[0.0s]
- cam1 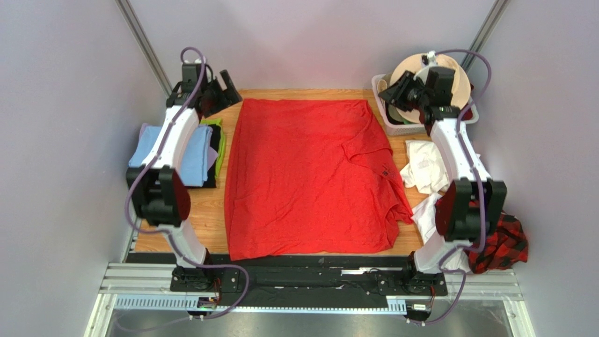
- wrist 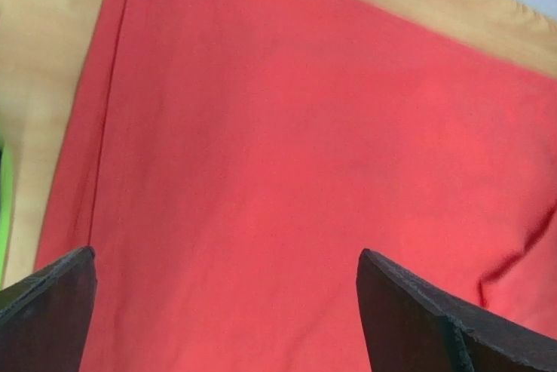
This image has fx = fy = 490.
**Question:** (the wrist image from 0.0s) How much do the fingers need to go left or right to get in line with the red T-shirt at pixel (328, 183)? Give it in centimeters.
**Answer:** right by 8.5 centimeters

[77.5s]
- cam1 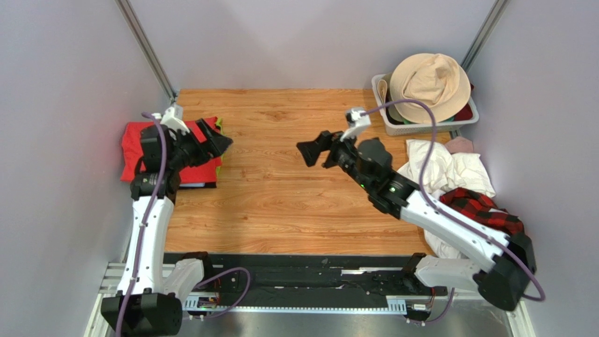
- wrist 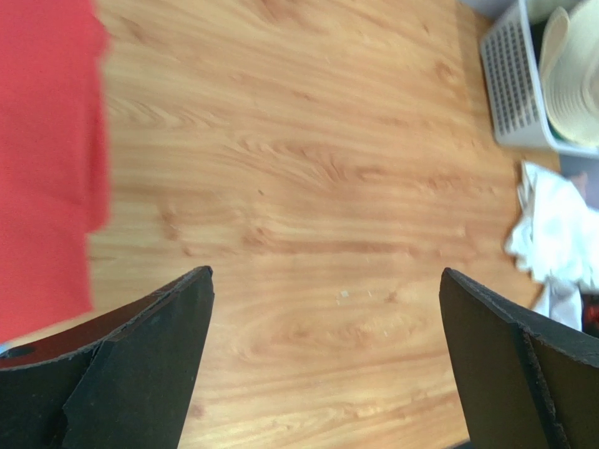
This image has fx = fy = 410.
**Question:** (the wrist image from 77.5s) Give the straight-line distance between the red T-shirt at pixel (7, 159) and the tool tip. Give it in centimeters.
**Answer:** 29.6 centimeters

